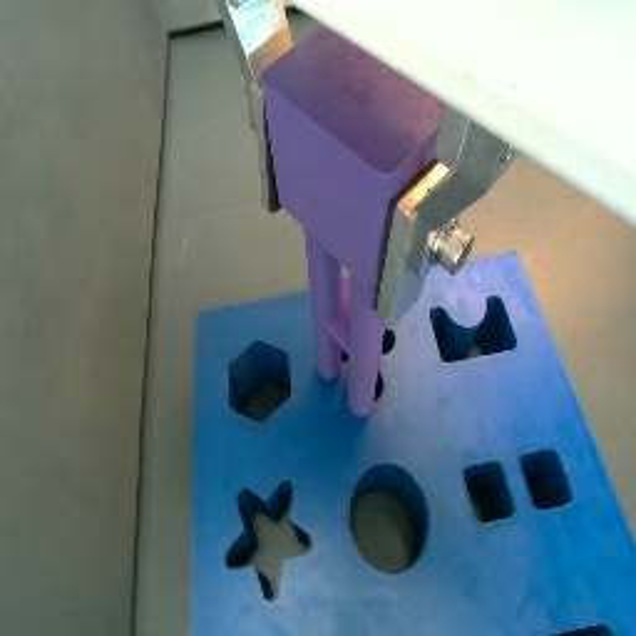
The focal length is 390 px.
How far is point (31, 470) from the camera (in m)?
0.224
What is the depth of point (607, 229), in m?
0.340
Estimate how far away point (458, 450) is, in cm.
22.1
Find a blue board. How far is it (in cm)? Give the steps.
Position in the image: (478, 428)
Opposite edges: (195, 444), (592, 444)
Size in pixels = 592 - 195 = 397 px
Physical size ≈ 22.9 cm
Depth = focal length · physical size / size in pixels = 390 · 22.9 / 397 = 22.5 cm
